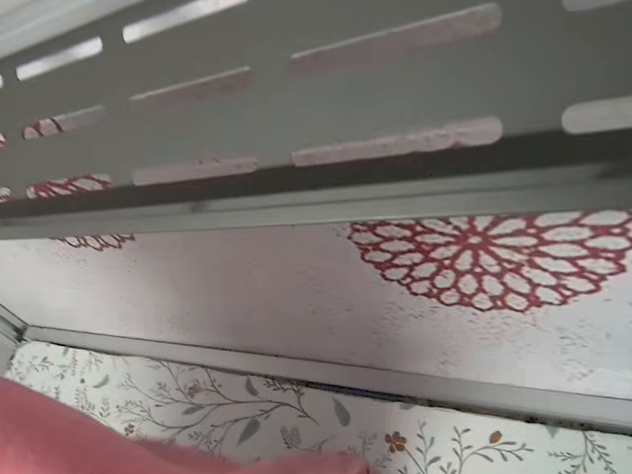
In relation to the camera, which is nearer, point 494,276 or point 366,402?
point 494,276

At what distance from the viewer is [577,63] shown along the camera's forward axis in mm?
173

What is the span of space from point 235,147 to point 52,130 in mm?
141

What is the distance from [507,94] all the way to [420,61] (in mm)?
30

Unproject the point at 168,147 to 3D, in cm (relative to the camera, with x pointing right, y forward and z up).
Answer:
(-6.9, 24.1, 3.9)

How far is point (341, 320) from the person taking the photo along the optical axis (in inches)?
20.29

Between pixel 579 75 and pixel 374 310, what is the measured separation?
1.086ft

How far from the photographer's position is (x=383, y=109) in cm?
19.7

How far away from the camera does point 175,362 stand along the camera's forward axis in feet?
2.06

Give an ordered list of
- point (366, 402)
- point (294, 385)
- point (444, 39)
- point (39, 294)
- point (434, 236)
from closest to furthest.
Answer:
1. point (444, 39)
2. point (434, 236)
3. point (366, 402)
4. point (294, 385)
5. point (39, 294)

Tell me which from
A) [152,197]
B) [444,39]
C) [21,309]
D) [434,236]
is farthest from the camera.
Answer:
[21,309]

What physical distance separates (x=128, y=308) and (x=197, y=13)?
1.533ft

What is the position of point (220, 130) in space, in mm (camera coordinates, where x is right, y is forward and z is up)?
(-42, 228, 42)

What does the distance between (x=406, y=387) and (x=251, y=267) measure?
0.18 meters

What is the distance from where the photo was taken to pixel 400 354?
531 mm

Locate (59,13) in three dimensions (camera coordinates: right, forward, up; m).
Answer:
(-0.128, 0.252, 0.105)

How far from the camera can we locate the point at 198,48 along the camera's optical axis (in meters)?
0.23

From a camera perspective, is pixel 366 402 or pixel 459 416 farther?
pixel 366 402

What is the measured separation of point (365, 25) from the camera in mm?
200

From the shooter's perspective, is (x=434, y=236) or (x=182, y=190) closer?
(x=182, y=190)

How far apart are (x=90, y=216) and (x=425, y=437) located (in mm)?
347

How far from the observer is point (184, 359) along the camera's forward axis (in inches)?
24.79

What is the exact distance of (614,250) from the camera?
359 millimetres
